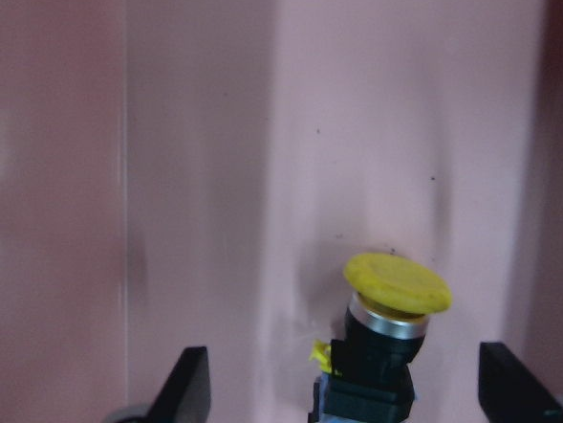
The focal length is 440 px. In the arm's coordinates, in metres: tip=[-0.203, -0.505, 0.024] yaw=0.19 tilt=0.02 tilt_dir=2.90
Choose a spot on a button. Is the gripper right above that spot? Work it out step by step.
Button: at (388, 337)
Going straight down, the gripper lands at: (340, 349)
Gap right in the picture ≈ 0.016 m
Gap up in the picture ≈ 0.010 m
Picture right, in the arm's axes = (cos(yaw), sin(yaw)) = (cos(0.19), sin(0.19)) = (0.982, 0.189)
Picture up, in the arm's axes = (-sin(yaw), cos(yaw)) = (-0.189, 0.982)
Move = gap right · picture right + gap up · picture up = 0.016 · (0.982, 0.189) + 0.010 · (-0.189, 0.982) = (0.014, 0.013) m
New position = tip + move = (-0.203, -0.505) + (0.014, 0.013) = (-0.189, -0.492) m
Distance to move = √(0.014² + 0.013²) = 0.019 m
Lined up (within 0.02 m)? 0.019 < 0.02, so yes
